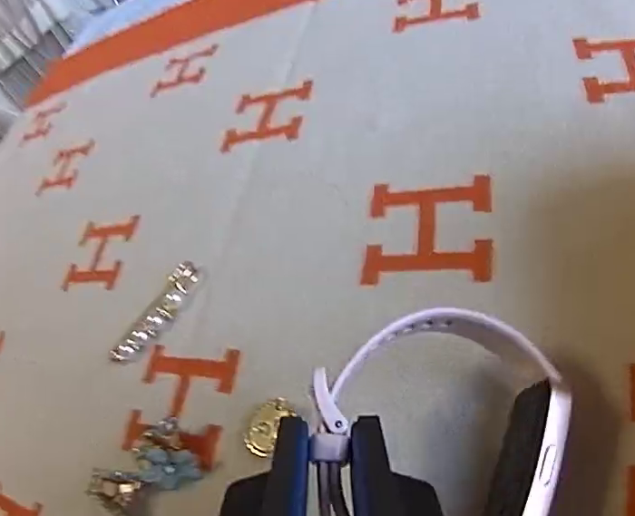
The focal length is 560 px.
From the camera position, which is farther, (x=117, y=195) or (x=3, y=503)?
(x=117, y=195)

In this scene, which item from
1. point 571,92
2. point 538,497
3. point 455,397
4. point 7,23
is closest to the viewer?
point 538,497

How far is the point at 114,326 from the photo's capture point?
9.34 inches

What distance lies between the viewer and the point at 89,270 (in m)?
0.27

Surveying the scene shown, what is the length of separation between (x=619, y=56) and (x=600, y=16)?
32mm

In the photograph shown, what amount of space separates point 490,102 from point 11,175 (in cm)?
38.0

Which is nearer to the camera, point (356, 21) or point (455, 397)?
point (455, 397)

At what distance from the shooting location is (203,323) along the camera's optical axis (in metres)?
0.21

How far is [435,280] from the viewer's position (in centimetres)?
17.7

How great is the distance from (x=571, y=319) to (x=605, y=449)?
1.58 inches

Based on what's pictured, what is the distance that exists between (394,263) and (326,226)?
0.04m

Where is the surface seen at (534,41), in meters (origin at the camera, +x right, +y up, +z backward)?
(0.096, 0.098, -0.221)

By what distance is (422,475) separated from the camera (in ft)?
0.47

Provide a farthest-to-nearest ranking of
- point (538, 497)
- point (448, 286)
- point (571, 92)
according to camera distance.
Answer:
point (571, 92) > point (448, 286) > point (538, 497)

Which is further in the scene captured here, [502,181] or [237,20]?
[237,20]

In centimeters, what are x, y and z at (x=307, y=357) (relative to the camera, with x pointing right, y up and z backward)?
(-0.4, -3.3, -18.3)

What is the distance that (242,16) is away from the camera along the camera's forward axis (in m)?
0.36

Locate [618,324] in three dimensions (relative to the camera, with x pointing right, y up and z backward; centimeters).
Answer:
(8.6, -1.8, -14.1)

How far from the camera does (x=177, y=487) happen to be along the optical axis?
176mm

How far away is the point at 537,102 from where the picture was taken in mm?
201

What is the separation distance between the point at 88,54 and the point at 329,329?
17.41 inches

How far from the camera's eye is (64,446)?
211mm

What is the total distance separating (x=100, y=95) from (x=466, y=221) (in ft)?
1.09
